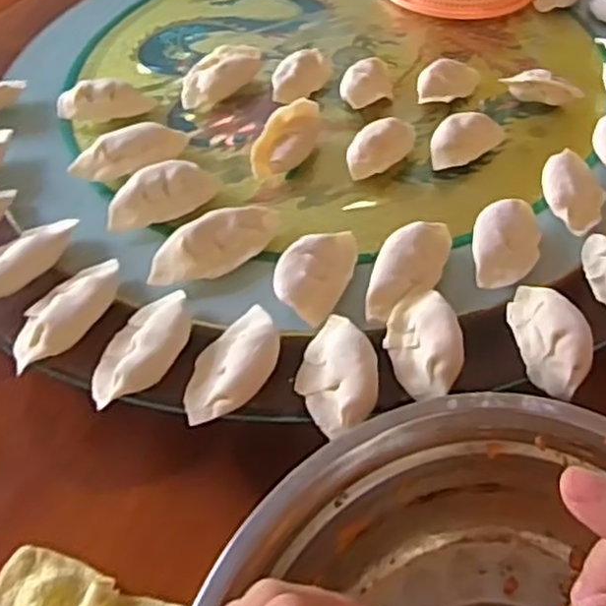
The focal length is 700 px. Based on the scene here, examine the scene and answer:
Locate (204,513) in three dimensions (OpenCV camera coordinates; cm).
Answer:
(-4.6, 10.6, 43.1)

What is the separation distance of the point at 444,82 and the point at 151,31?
11.07 inches

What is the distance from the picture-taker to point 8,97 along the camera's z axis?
0.581 metres

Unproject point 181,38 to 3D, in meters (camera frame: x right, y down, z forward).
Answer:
(-0.107, -0.237, 0.637)

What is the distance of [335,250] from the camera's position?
0.447m

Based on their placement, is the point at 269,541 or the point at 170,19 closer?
the point at 269,541

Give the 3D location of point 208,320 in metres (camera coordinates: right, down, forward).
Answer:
(-0.050, 0.006, 0.442)

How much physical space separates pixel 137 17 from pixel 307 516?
50.8 centimetres

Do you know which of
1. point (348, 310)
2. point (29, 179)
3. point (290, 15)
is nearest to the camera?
point (348, 310)

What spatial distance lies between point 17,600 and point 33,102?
13.87 inches

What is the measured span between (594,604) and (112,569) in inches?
10.72

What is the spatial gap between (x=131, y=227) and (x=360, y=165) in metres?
0.152

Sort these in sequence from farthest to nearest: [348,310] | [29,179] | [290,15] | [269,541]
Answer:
[290,15]
[29,179]
[348,310]
[269,541]

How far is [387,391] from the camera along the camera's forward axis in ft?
1.299

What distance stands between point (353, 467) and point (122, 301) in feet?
0.583

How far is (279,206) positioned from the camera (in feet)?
1.610

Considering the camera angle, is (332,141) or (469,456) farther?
(332,141)

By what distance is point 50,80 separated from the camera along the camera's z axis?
605 mm

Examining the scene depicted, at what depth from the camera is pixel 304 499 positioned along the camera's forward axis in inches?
13.87

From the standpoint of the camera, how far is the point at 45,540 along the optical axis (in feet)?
1.389

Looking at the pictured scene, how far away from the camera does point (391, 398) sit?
1.294 feet

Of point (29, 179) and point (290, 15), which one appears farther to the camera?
point (290, 15)

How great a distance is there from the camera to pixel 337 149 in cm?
52.7
